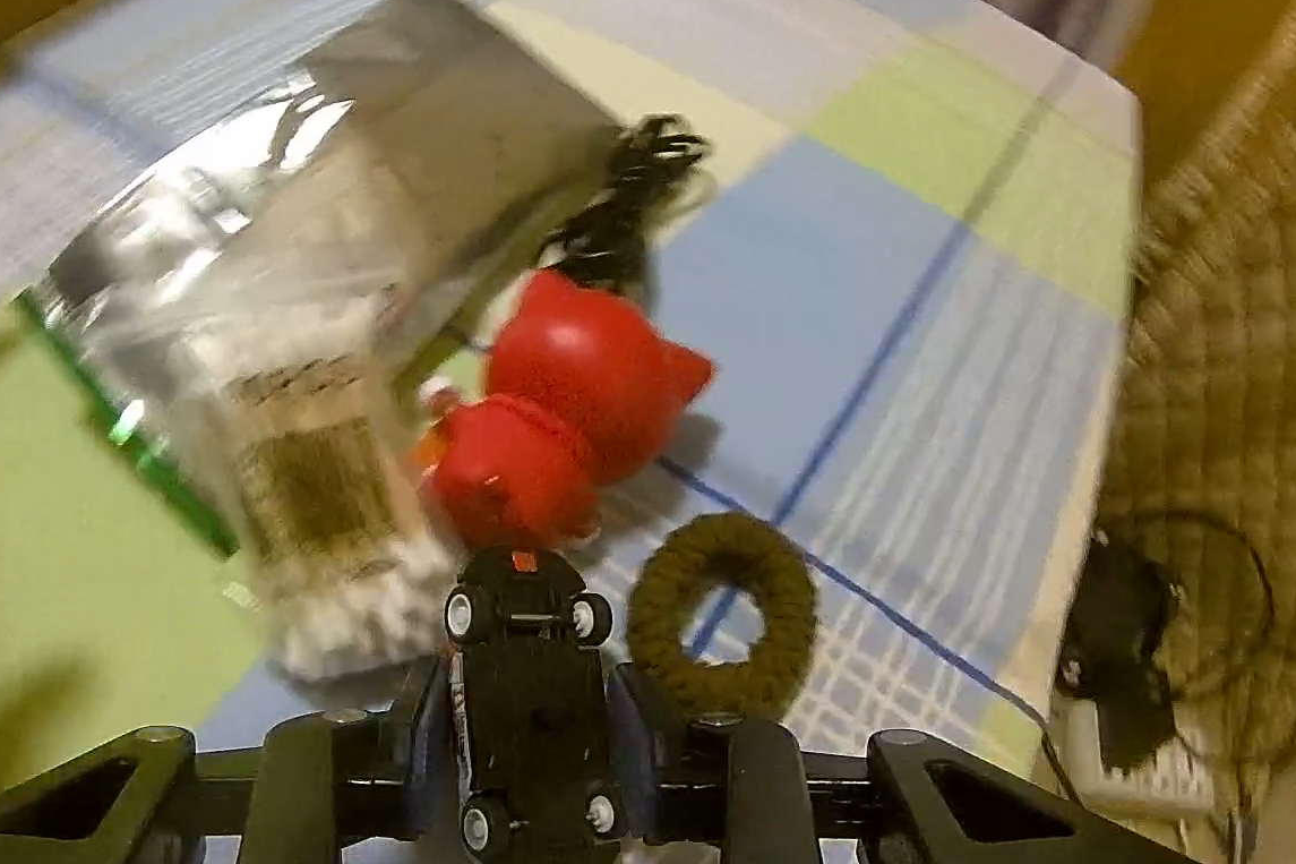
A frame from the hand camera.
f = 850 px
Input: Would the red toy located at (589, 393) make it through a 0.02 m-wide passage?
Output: no
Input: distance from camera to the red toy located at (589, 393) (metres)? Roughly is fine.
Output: That's 0.18 m.
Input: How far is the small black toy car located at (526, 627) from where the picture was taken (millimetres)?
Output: Depth: 136 mm.
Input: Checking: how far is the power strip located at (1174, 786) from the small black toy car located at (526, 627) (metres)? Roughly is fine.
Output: That's roughly 0.61 m.
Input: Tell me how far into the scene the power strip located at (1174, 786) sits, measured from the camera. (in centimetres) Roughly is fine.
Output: 46 cm from the camera.
